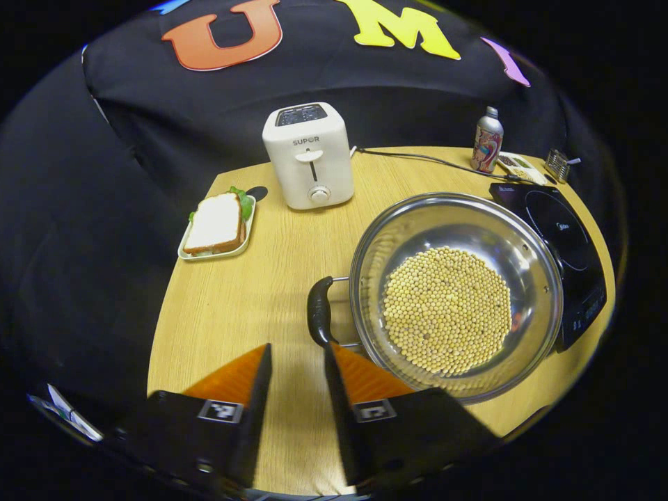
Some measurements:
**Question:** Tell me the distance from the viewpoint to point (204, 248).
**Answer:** About 30.6 cm

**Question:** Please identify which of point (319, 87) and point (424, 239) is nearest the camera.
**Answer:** Point (424, 239)

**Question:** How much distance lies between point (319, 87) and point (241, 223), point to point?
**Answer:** About 41.0 cm

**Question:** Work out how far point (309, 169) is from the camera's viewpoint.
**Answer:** About 30.3 cm

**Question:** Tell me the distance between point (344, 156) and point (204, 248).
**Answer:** About 26.7 cm

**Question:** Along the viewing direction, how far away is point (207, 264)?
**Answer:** About 32.5 cm

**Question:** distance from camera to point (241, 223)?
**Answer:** About 34.4 cm

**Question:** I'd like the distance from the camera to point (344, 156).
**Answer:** About 30.2 cm

